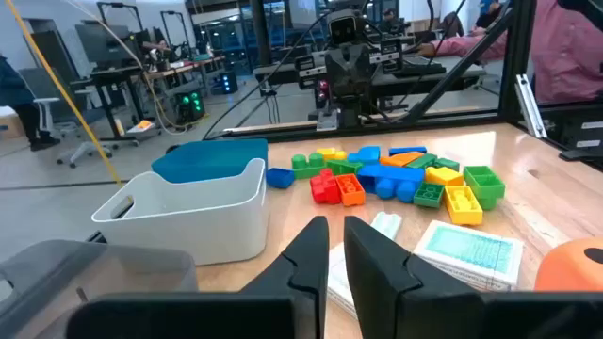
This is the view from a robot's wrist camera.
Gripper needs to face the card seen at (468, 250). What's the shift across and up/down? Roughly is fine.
Right 6 in, down 5 in.
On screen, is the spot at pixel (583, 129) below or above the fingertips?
Above.
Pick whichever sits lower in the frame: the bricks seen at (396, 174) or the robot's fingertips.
The robot's fingertips.
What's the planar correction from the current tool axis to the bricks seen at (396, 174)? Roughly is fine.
Right 5 in, down 4 in.
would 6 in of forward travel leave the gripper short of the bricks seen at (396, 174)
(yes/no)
Yes.
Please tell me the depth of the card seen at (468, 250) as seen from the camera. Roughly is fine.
12 in.
